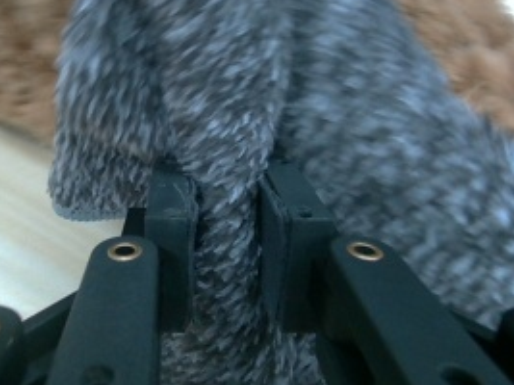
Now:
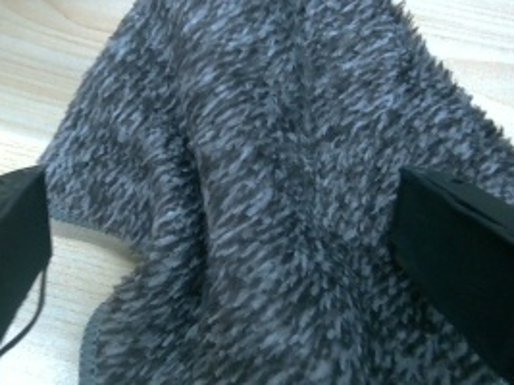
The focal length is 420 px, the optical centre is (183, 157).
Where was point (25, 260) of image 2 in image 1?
on the gripper
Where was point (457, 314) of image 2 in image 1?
on the gripper
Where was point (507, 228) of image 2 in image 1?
on the gripper
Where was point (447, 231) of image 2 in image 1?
on the gripper
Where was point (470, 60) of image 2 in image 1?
out of view
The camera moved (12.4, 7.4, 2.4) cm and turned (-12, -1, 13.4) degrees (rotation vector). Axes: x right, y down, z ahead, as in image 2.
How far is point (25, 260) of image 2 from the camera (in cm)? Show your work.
In image 1: it moves with the camera, so can't triangulate
Estimated depth ≈ 8.0 cm
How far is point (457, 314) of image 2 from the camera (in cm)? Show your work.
In image 1: it moves with the camera, so can't triangulate
Estimated depth ≈ 7.4 cm
